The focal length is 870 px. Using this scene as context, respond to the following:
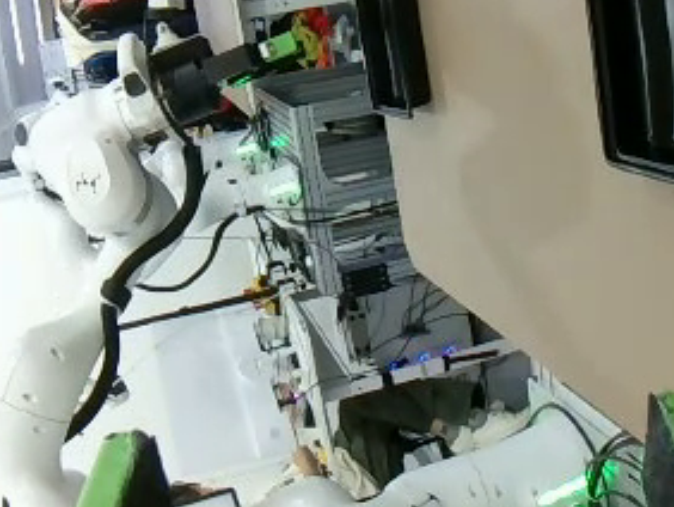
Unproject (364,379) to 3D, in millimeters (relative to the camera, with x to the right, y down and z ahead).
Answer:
(92, 441, 3027)

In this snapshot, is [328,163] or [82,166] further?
[328,163]

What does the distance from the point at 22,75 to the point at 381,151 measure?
483.5 centimetres

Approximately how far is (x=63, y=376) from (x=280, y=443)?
183.3cm

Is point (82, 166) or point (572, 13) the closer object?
point (572, 13)

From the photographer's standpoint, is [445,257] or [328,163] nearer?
[445,257]

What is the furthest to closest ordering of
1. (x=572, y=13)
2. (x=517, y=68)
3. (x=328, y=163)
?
1. (x=328, y=163)
2. (x=517, y=68)
3. (x=572, y=13)

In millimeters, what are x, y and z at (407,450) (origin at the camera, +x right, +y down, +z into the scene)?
(265, 773, 3332)

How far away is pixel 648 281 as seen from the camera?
1.855 ft

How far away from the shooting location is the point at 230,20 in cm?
249.1

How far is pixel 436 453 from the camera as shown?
3.439 meters

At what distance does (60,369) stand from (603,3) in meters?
0.728

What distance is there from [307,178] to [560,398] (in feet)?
5.319

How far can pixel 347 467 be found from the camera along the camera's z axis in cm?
324.7

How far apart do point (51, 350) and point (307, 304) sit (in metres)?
2.092

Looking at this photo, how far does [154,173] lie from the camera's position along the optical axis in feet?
3.311

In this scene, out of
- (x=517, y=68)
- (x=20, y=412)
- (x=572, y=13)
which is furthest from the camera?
(x=20, y=412)

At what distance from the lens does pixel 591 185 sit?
2.024 feet

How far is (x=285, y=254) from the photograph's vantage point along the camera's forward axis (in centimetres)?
297.9

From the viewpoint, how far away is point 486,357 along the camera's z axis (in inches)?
122.53

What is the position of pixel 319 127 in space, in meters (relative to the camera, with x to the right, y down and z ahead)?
(-0.058, -0.379, 2.615)

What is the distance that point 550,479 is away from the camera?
1021mm

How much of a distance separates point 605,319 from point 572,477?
0.442m
